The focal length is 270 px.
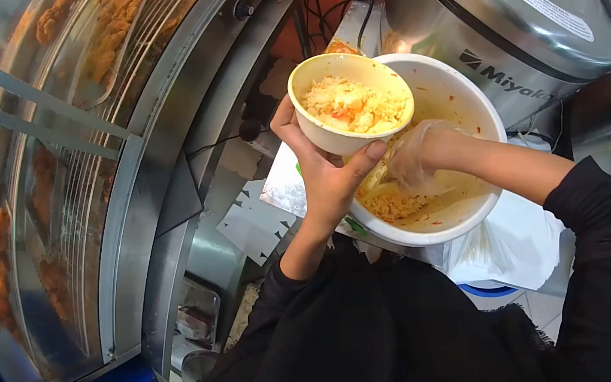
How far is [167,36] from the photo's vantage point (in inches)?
16.58

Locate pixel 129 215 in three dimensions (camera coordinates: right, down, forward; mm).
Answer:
(-350, 55, 434)

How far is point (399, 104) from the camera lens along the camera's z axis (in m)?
0.182

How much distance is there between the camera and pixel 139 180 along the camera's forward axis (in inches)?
17.18

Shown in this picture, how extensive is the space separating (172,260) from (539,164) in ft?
2.254

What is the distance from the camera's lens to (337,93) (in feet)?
0.622

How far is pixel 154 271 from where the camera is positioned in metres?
0.550

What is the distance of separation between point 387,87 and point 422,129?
0.095 metres

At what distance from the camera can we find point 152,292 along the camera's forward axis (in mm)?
552

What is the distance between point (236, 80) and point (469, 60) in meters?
0.487

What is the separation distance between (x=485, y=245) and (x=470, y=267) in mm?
53

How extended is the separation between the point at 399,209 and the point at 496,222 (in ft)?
0.748

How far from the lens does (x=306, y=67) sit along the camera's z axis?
19.4 centimetres

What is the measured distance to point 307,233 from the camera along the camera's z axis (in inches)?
9.89

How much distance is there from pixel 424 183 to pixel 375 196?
5.08 inches

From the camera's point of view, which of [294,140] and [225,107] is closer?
[294,140]

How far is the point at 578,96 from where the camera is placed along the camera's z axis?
1.098ft

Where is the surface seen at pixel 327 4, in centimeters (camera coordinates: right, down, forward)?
(4.6, -57.6, 67.2)

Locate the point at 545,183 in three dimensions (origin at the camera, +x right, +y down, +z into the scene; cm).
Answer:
(22.0, -0.1, 17.0)
